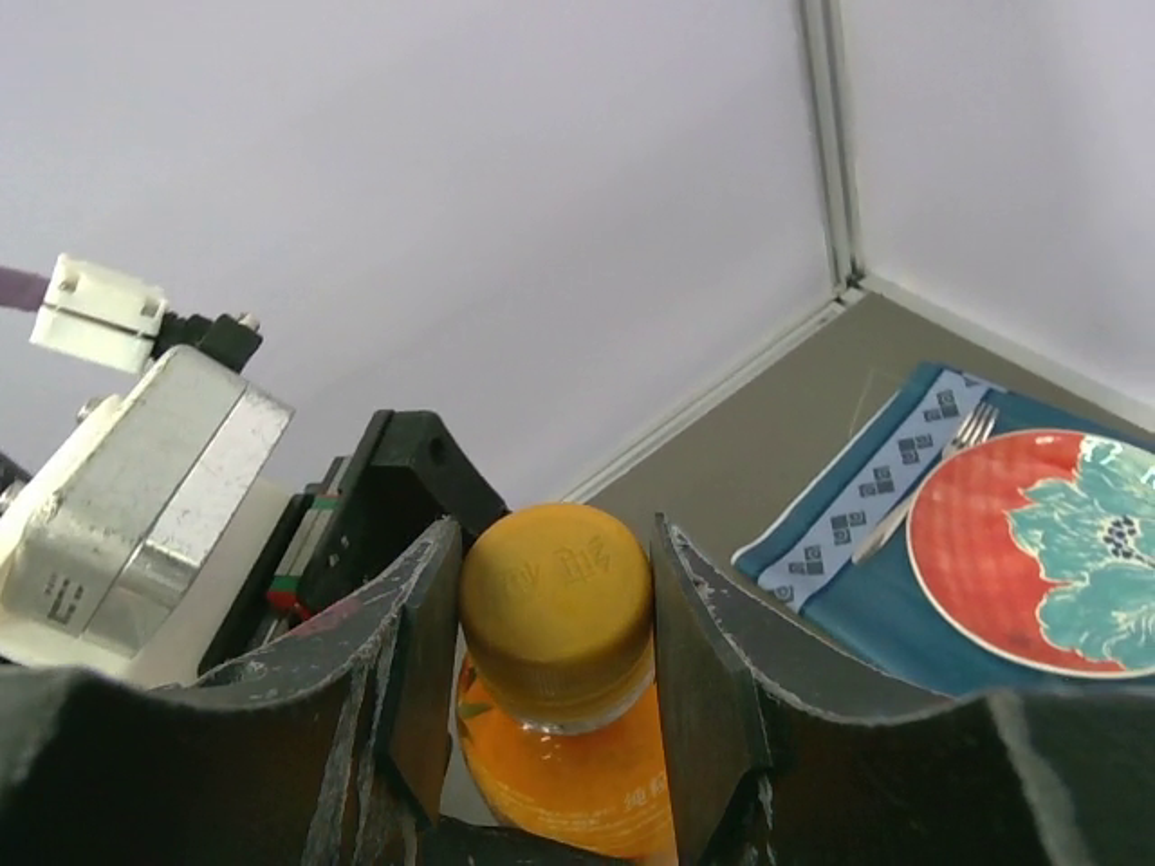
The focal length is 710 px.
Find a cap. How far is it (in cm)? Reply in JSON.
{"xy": [554, 603], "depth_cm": 13.0}
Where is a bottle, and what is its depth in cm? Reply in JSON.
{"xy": [560, 729], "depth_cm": 14.0}
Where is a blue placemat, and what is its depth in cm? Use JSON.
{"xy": [872, 605], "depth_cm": 59.0}
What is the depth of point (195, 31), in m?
0.461
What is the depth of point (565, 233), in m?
0.676
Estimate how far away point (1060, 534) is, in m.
0.563
